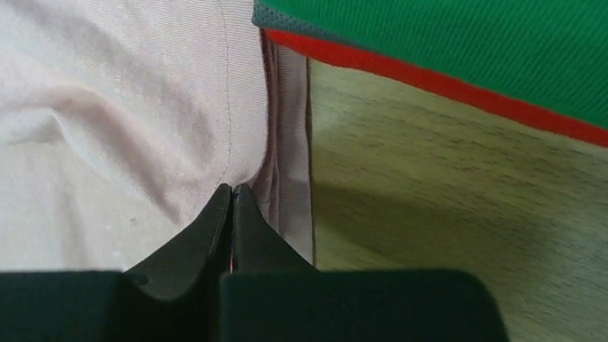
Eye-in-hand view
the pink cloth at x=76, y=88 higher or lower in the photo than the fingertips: higher
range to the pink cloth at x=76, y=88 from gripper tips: 0.09 metres
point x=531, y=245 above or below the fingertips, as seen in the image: below
